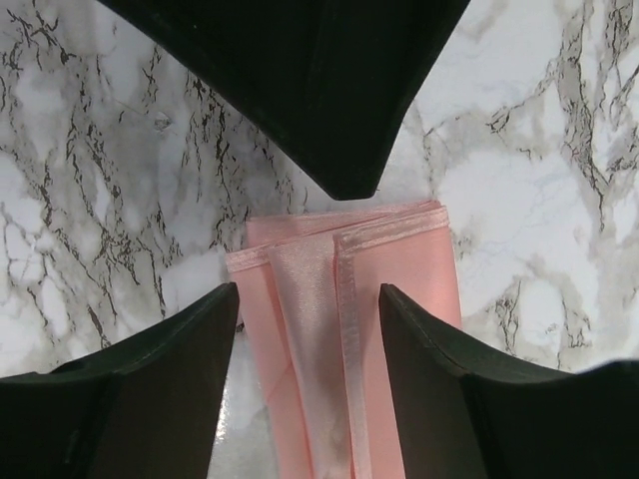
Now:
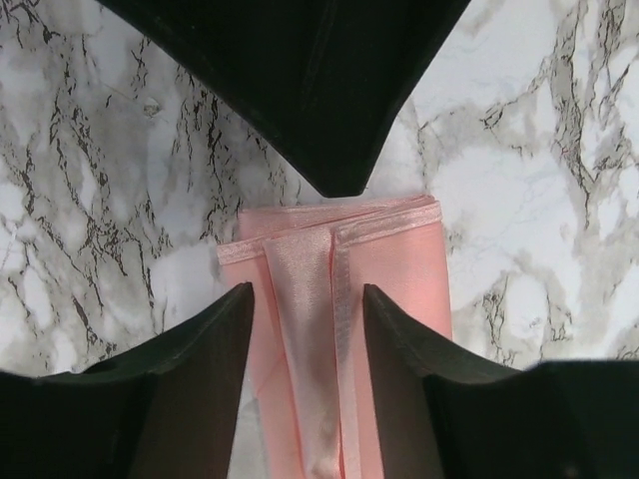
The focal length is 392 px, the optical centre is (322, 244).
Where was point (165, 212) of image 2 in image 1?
[175, 222]
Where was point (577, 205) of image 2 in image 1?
[591, 207]
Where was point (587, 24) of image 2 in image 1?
[594, 25]
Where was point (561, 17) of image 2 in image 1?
[566, 19]
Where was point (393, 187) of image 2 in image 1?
[400, 193]
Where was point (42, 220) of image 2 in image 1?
[59, 231]
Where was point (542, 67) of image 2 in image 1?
[548, 69]
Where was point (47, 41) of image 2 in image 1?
[64, 62]
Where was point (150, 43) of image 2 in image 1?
[160, 60]
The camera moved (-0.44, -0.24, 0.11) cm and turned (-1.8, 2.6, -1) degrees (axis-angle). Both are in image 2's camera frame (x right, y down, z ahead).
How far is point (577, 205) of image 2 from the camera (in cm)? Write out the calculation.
Match in image 1: (591, 207)
Lens distortion: small
Without the rotation = (591, 207) rotated by (1.8, -2.6, 1) degrees = (567, 200)
Disparity in x = 567 - 577 = -10 px
Pixels from centre = 567 - 322 = 245 px
Depth = (focal length · move right - pixels from centre · move ahead) / disparity = (392 · (-0.44) - 245 · 0.11) / (-10) = (-172.48 - 26.95) / (-10) = -199.43 / (-10) = 19.9 cm
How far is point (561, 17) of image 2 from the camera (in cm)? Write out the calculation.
Match in image 1: (566, 19)
Lens distortion: small
Without the rotation = (566, 19) rotated by (1.8, -2.6, 1) degrees = (550, 13)
Disparity in x = 550 - 561 = -11 px
Pixels from centre = 550 - 322 = 228 px
Depth = (focal length · move right - pixels from centre · move ahead) / disparity = (392 · (-0.44) - 228 · 0.11) / (-11) = (-172.48 - 25.08) / (-11) = -197.56 / (-11) = 18.0 cm
